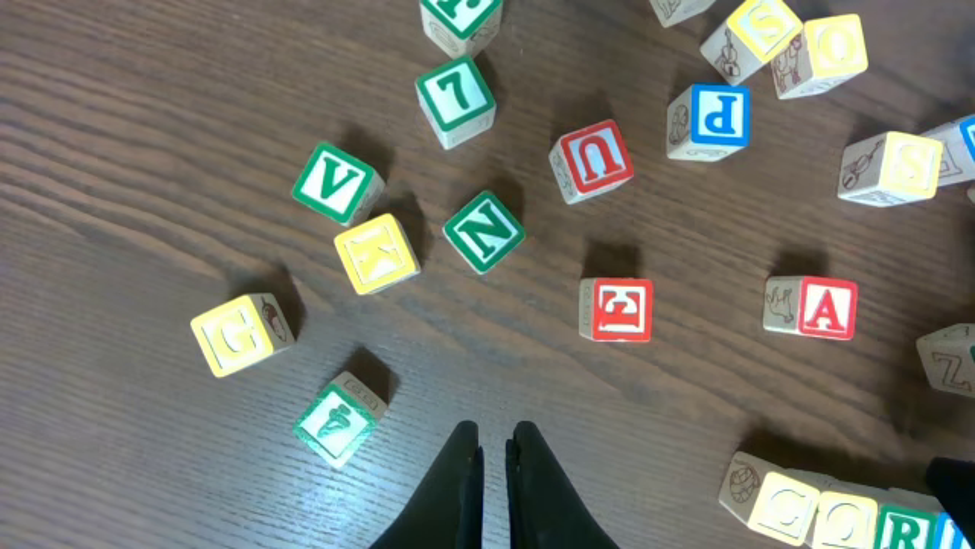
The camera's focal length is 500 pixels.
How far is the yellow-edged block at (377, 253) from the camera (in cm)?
23.1
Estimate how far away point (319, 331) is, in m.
0.260
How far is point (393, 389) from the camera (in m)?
0.261
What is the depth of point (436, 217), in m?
0.264
